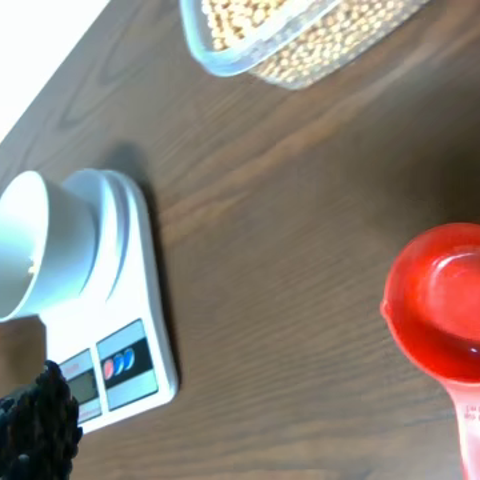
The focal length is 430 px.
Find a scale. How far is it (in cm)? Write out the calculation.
Location: (87, 274)
Edges: (52, 184), (95, 428)
Apparent size = sqrt((95 - 52)^2 + (428 - 184)^2) = 248 px
Real size: about 19.5 cm
Depth = focal length * real size / apparent size = 430 * 19.5 / 248 = 33.8 cm
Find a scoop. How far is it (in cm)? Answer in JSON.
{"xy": [470, 291], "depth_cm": 17.8}
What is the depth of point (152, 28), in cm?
43.2
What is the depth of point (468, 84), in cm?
22.0
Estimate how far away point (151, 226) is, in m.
0.367
